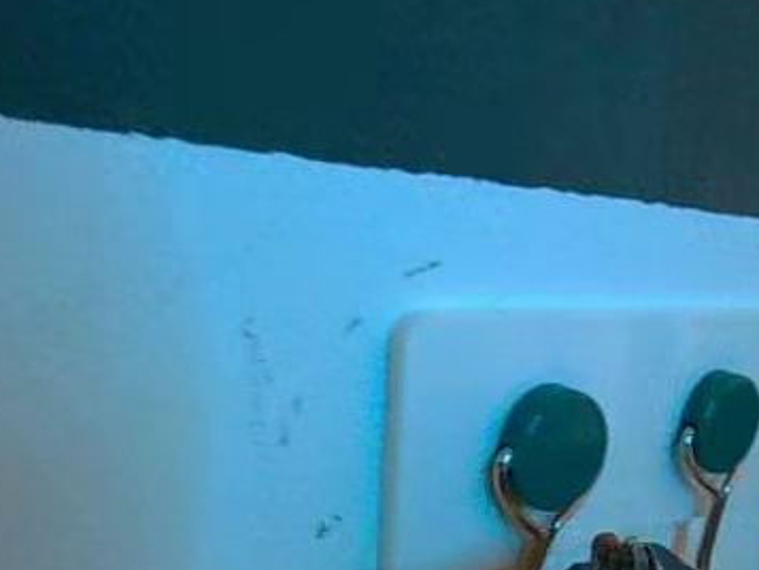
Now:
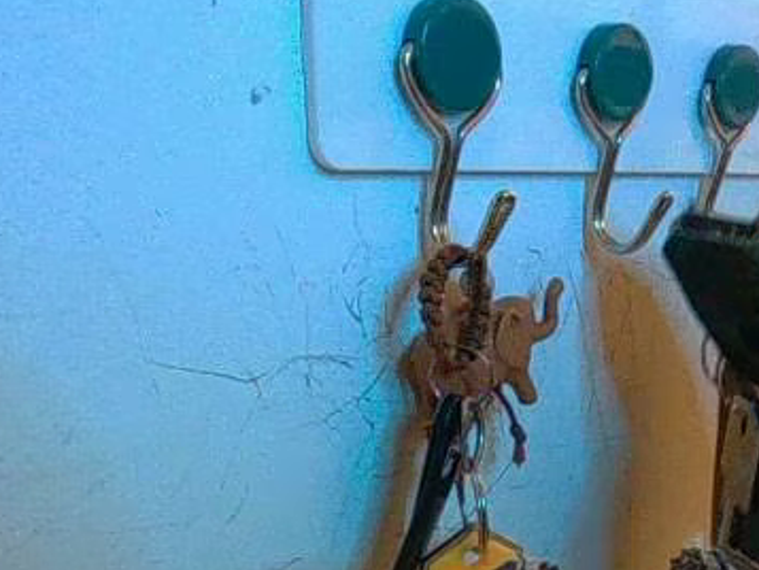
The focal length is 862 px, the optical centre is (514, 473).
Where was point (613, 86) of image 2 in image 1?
[721, 437]
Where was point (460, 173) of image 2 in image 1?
[548, 562]
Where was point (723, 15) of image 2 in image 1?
out of view
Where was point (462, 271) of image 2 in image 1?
out of view
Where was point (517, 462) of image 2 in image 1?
out of view
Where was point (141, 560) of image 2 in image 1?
out of view
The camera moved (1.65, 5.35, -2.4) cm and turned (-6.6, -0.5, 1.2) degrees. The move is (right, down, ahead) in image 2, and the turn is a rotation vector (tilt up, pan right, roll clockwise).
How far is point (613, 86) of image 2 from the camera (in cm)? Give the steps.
Same point in image 1: (721, 437)
Lens distortion: small
Corrected for the turn = (721, 437) rotated by (6.6, 0.5, -1.2) degrees = (730, 332)
Disparity in y = 332 - 86 = 246 px
Pixels from centre = 332 - 473 = -141 px
Depth = (focal length * move down - pixels from centre * move ahead) / disparity = (862 * 5.35 - (-141) * (-2.4)) / 246 = (4611.7 - 338.4) / 246 = 4273.3 / 246 = 17.4 cm
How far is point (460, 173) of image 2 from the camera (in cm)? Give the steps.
Same point in image 1: (548, 562)
Lens distortion: small
Corrected for the turn = (548, 562) rotated by (6.6, 0.5, -1.2) degrees = (556, 462)
Disparity in y = 462 - 173 = 289 px
Pixels from centre = 462 - 473 = -11 px
Depth = (focal length * move down - pixels from centre * move ahead) / disparity = (862 * 5.35 - (-11) * (-2.4)) / 289 = (4611.7 - 26.4) / 289 = 4585.3 / 289 = 15.9 cm
